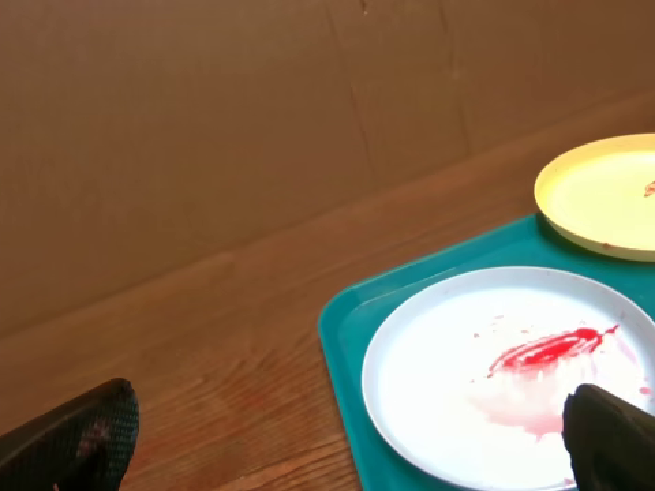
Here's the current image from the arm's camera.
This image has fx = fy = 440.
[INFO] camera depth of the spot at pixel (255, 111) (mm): 572
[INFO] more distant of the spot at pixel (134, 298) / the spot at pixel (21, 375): spot at pixel (134, 298)
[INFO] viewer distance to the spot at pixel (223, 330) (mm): 455
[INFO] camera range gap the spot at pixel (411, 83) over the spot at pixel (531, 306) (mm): 263
